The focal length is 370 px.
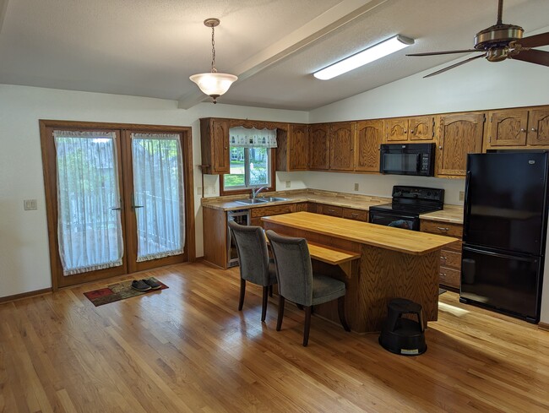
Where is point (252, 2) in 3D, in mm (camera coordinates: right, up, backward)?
(-160, 1514, -2707)

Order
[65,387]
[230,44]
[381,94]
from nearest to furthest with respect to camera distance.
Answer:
[65,387] < [230,44] < [381,94]

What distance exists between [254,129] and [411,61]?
2519 mm

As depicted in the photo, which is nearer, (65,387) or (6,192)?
(65,387)

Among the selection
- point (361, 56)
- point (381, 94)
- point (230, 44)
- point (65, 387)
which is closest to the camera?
point (65, 387)

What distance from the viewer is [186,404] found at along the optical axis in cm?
240

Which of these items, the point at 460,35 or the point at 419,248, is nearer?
the point at 419,248

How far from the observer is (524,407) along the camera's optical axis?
2.36m

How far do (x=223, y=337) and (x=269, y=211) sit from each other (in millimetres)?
2477

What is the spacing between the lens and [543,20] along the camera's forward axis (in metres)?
3.59

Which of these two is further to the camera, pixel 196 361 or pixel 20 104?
pixel 20 104

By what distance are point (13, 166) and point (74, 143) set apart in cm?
68

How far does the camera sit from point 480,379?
265 centimetres

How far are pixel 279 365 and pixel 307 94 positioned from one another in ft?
12.7

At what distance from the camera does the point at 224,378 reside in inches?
105

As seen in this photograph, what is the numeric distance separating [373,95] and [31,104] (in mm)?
4395

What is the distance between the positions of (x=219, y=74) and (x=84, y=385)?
2434 millimetres

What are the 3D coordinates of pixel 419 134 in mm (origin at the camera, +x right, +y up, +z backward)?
(1912, 948, -4824)

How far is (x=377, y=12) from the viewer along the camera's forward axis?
2.98 m

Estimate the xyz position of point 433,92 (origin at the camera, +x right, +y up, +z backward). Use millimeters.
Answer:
(2054, 1471, -4715)

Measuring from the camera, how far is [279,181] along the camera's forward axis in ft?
21.3

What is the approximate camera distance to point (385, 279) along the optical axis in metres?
3.26

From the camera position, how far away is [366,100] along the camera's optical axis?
5512mm
